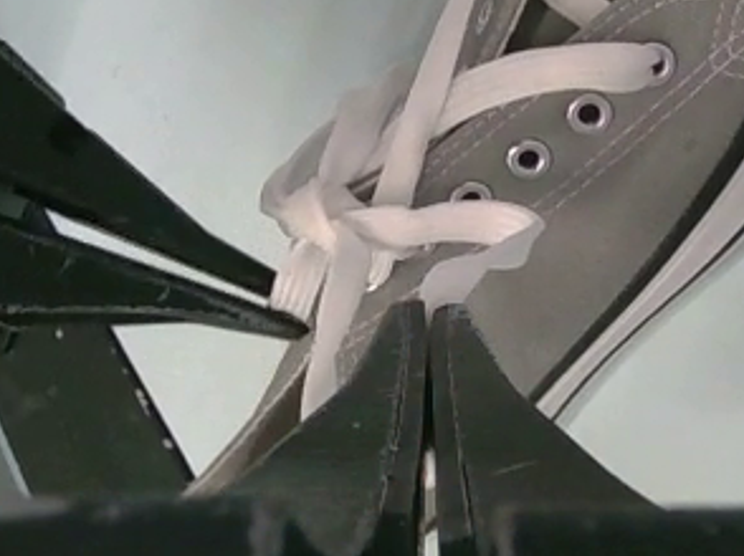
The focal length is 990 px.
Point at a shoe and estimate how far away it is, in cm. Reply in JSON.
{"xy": [649, 61], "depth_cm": 20.1}
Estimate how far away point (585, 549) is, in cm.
3.4
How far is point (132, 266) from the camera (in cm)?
21.7
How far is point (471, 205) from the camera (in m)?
0.213
